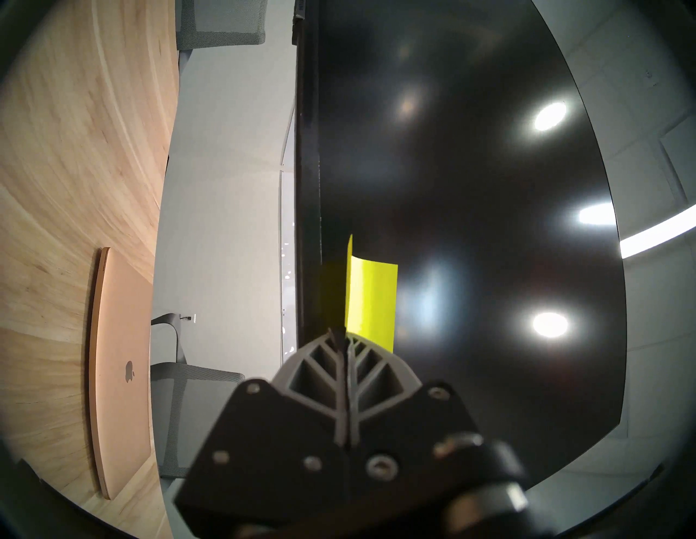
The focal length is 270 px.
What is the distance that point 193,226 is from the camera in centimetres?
221.2

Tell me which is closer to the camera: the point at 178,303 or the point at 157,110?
the point at 157,110

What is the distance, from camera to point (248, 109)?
2.17m

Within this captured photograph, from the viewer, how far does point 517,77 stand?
235 millimetres

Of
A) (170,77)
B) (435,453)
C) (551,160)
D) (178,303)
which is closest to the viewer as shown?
(435,453)

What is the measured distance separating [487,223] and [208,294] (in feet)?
7.59

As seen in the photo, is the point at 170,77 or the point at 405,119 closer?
the point at 405,119

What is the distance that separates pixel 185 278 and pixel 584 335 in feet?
7.94

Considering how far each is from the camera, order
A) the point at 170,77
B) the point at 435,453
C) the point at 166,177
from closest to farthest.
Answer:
the point at 435,453 → the point at 170,77 → the point at 166,177

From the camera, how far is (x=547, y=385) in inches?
7.52

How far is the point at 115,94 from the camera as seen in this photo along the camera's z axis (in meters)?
0.27

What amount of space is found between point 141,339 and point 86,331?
155 mm

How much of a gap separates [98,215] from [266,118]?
237.5 centimetres

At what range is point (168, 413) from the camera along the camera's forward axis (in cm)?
87.1

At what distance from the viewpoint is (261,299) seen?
7.519ft

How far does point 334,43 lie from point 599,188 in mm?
315

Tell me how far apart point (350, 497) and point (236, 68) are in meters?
2.51

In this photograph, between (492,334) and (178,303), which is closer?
(492,334)

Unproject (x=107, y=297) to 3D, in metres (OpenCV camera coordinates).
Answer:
(-0.288, 0.041, 0.280)

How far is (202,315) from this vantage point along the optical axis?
6.773 ft

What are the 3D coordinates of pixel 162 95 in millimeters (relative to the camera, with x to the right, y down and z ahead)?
(-360, -334, 450)

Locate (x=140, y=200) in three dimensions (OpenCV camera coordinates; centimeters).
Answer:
(-34.9, -10.8, 41.1)

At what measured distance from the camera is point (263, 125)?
232.2 cm
